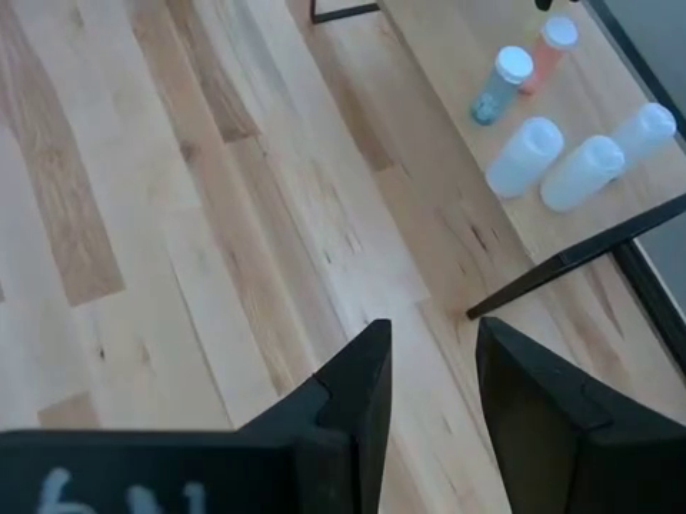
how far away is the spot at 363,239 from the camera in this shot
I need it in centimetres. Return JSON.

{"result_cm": 48.7}

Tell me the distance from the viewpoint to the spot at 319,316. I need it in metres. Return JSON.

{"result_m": 0.455}

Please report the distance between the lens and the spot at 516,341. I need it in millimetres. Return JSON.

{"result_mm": 88}

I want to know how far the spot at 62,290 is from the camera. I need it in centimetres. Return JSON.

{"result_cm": 43.8}

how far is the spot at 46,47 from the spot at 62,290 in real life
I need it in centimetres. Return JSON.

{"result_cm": 27.2}

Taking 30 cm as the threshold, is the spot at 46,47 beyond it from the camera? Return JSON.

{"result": true}

